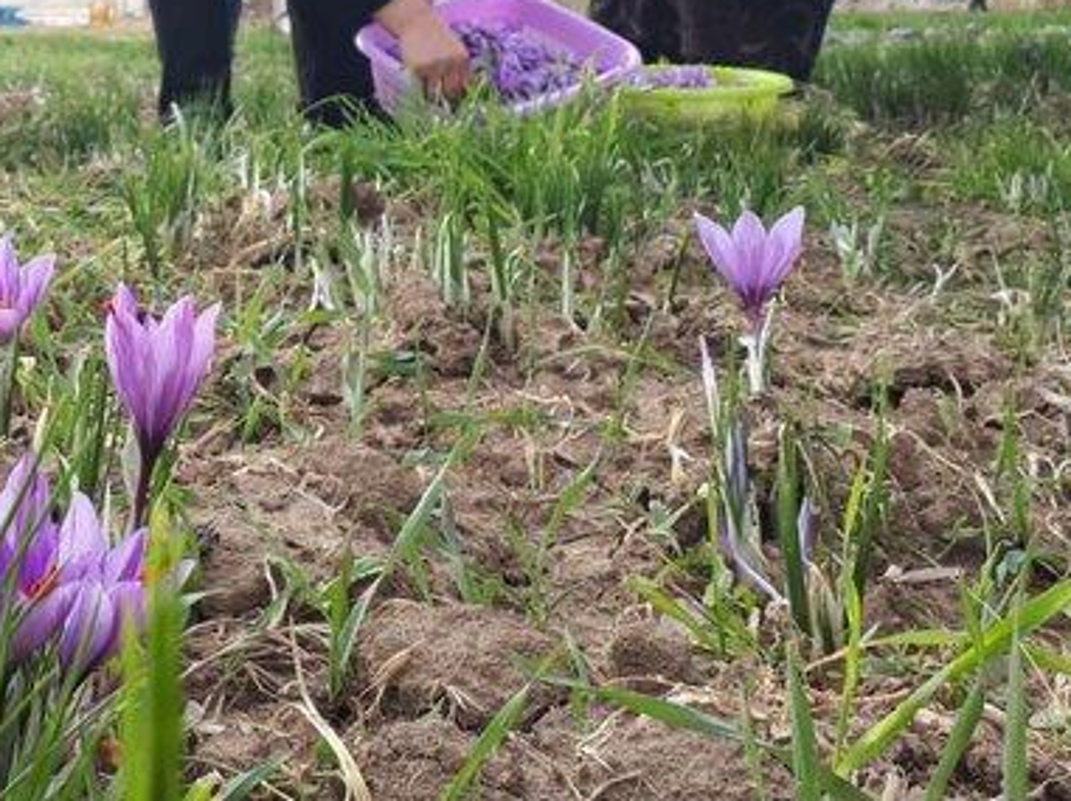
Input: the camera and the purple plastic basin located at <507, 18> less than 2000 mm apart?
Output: no
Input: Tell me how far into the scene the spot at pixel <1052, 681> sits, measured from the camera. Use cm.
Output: 184.1 cm
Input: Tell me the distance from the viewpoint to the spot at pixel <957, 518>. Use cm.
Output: 198.0 cm
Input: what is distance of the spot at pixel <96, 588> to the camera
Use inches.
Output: 65.0 in
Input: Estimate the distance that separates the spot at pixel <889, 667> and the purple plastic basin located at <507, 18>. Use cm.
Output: 211.2 cm
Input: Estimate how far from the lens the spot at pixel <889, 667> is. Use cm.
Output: 183.7 cm
